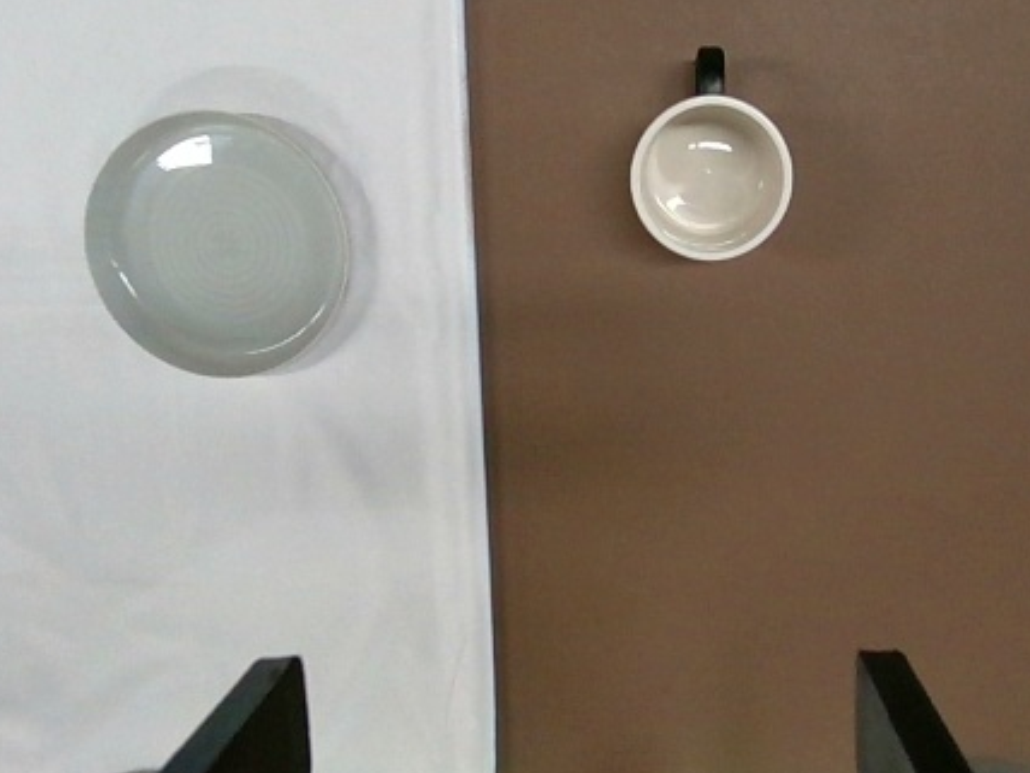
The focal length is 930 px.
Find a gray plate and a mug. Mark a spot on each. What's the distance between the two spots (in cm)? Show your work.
Gray plate: pixel (220, 242), depth ≈ 65.0 cm
Mug: pixel (708, 181), depth ≈ 62.8 cm
Offset across the image ≈ 34.3 cm
Depth offset = 65.0 − 62.8 = 2.2 cm
Total distance = √(offset across the image² + depth offset²) = √(34.3² + 2.2²) = 34.4 cm
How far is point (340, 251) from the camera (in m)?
0.646
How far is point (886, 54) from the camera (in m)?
0.612
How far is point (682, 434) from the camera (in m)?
0.667
